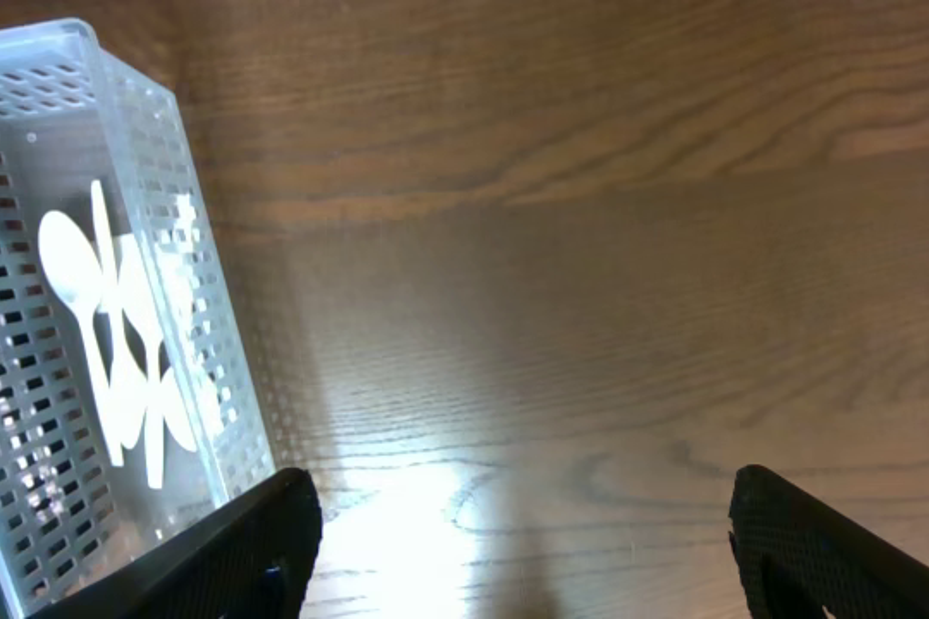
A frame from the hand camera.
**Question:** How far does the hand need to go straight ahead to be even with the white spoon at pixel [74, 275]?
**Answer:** 243 millimeters

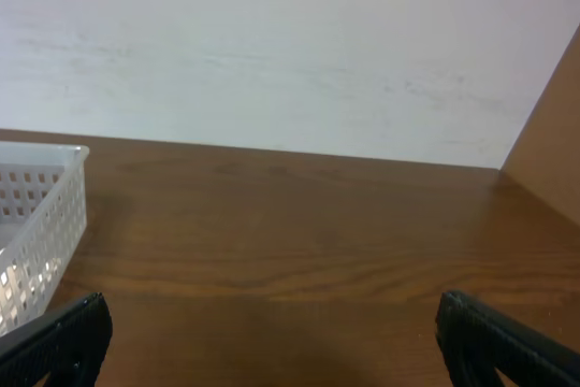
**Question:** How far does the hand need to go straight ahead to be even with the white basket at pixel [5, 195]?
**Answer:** 247 millimeters

